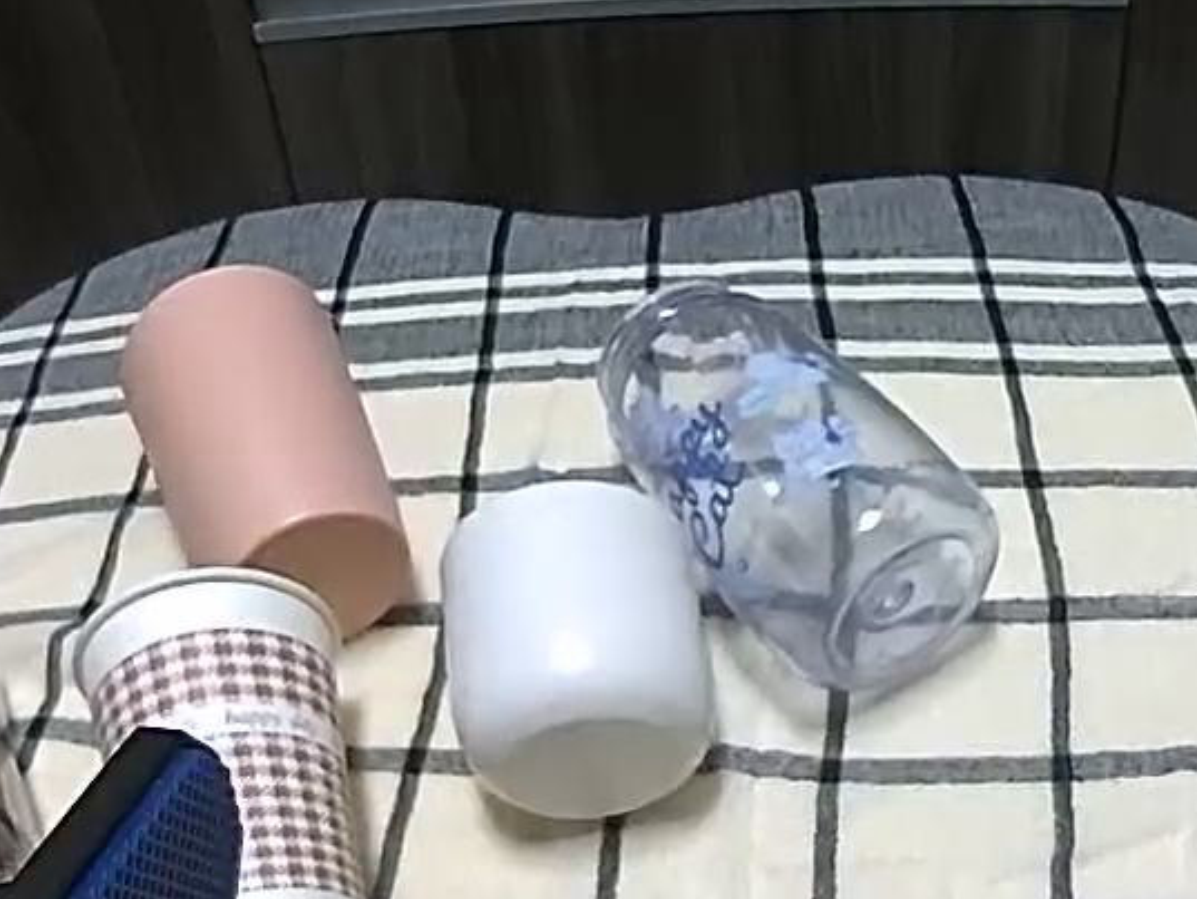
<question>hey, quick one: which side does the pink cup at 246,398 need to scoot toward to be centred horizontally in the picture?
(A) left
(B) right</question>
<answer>(B)</answer>
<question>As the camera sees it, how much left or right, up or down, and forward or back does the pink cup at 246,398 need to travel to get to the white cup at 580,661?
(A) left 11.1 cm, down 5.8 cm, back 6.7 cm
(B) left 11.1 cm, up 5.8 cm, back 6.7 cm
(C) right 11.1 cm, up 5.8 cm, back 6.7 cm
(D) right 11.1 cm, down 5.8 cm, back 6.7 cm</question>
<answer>(D)</answer>
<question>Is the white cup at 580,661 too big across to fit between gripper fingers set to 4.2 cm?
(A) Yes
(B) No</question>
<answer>(A)</answer>
